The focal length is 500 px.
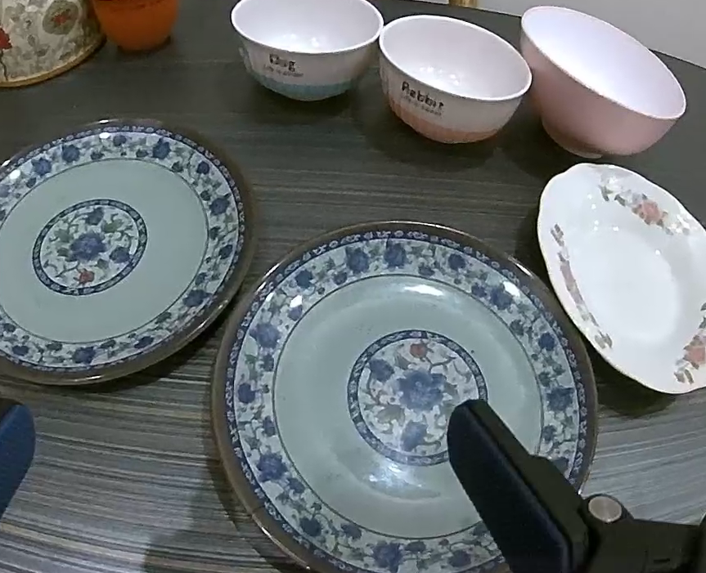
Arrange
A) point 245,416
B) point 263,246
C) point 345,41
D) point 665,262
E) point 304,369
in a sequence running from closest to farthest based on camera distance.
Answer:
point 245,416 < point 304,369 < point 263,246 < point 665,262 < point 345,41

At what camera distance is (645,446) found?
259 mm

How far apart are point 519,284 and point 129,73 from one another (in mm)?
356

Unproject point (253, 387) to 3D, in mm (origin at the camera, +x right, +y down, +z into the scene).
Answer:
(-47, 49, 234)

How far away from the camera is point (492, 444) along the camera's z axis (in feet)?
0.312

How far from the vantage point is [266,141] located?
34.7 cm

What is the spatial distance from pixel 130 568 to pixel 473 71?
0.409 m

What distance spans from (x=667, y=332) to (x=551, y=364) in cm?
11.1

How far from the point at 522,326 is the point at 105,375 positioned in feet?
0.730

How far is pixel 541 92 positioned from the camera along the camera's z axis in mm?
341

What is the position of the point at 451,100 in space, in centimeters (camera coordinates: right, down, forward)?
(6.8, -11.8, 30.8)

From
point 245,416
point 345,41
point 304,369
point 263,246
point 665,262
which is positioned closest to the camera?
point 245,416

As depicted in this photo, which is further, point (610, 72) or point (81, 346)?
point (610, 72)

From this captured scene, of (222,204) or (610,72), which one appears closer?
(222,204)

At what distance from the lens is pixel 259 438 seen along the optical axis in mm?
222

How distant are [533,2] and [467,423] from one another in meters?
0.787

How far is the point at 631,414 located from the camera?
0.269 meters

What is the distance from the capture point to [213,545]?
0.204 metres

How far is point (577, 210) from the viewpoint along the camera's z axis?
1.066ft

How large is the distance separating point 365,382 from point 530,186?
0.672ft

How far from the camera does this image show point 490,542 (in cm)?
21.1

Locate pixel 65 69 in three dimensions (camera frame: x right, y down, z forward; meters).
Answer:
(-0.255, -0.200, 0.370)

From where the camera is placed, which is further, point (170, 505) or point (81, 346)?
point (81, 346)
